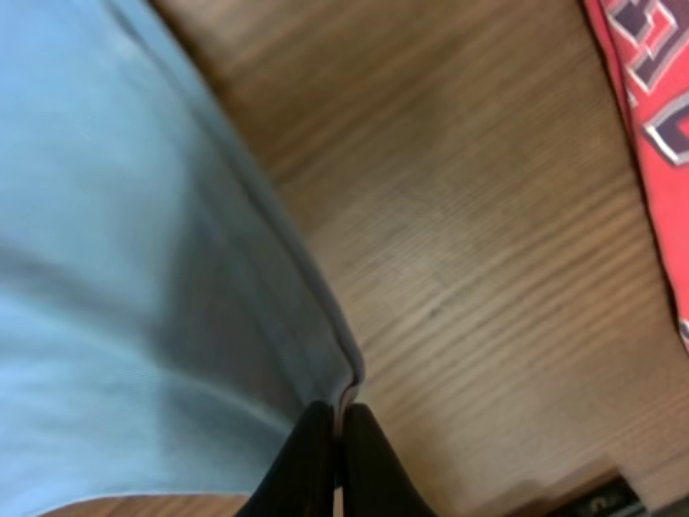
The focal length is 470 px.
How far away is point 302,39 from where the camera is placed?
16.7 centimetres

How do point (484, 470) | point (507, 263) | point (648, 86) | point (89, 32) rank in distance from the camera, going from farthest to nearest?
point (484, 470), point (507, 263), point (648, 86), point (89, 32)

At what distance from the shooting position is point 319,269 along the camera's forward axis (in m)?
0.206

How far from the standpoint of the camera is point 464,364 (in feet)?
0.811

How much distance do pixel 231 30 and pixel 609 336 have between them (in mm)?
237

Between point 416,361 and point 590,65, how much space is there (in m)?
0.154

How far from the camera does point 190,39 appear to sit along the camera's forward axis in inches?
6.39

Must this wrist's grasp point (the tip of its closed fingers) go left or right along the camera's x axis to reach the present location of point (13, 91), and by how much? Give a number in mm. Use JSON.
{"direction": "left", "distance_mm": 110}

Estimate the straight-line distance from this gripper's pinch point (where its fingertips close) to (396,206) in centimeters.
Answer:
12.3

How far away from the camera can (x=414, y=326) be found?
232 millimetres

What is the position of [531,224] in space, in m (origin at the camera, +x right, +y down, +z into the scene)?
(0.086, -0.015, 0.214)

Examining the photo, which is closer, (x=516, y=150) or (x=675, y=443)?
(x=516, y=150)

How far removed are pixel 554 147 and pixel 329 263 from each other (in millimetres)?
109

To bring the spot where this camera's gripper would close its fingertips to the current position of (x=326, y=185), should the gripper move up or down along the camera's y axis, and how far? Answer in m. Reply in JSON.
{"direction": "up", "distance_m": 0.065}

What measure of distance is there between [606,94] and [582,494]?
0.853ft

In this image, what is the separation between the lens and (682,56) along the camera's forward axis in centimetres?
17.2

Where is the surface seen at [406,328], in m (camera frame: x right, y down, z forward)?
(0.031, 0.034, 0.232)

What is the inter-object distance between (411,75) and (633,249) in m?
0.141

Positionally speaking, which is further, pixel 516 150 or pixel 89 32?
pixel 516 150

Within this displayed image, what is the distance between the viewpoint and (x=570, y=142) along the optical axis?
199 mm

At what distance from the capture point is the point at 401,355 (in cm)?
23.9

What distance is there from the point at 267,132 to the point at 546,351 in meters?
0.183

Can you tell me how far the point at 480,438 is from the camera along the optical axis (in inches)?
10.80

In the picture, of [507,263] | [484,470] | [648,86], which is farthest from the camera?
[484,470]

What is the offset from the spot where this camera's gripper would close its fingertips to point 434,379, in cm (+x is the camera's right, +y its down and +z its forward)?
(5.0, 3.0, 15.4)

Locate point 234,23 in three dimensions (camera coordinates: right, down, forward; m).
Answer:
(-0.039, -0.083, 0.162)
